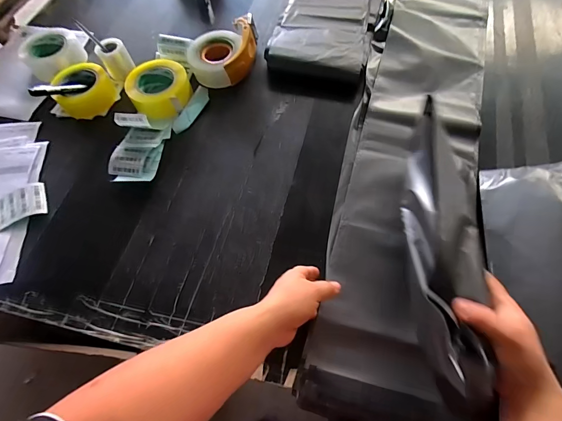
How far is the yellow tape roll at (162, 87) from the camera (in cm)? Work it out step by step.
Edge pixels: (124, 90), (193, 90)
True span ~ 14.4 cm
Span in the image = 193 - 124 = 69 px
Focal length ~ 330 px
Depth = focal length * true span / span in the image = 330 * 14.4 / 69 = 68.9 cm
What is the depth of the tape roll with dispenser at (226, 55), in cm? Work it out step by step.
Edge pixels: (190, 71), (256, 38)
True span ~ 16.3 cm
Span in the image = sqrt((256 - 190)**2 + (71 - 38)**2) = 74 px
Depth = focal length * true span / span in the image = 330 * 16.3 / 74 = 72.7 cm
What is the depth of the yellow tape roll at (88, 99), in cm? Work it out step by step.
Edge pixels: (50, 96), (120, 96)
True span ~ 14.9 cm
Span in the image = 120 - 50 = 70 px
Depth = focal length * true span / span in the image = 330 * 14.9 / 70 = 70.2 cm
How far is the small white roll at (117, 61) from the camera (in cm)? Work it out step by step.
Edge pixels: (101, 40), (126, 77)
True span ~ 9.9 cm
Span in the image = sqrt((126 - 101)**2 + (77 - 40)**2) = 45 px
Depth = focal length * true span / span in the image = 330 * 9.9 / 45 = 72.6 cm
